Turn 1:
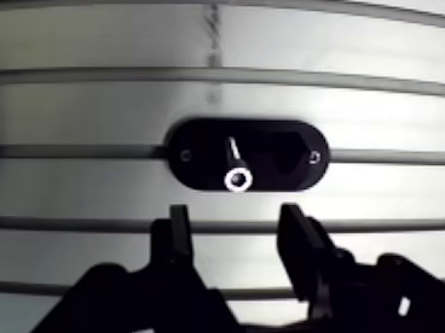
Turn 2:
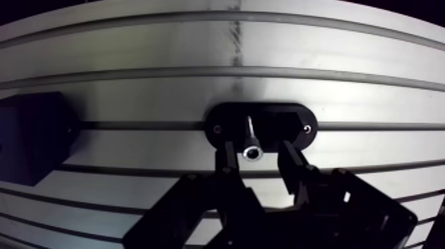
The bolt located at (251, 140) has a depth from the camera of 7.5 in.
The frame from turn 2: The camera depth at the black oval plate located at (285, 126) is 8.8 in.
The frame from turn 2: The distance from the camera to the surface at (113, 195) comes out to 10.3 in.
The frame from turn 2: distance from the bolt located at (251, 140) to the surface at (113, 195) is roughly 6.7 in
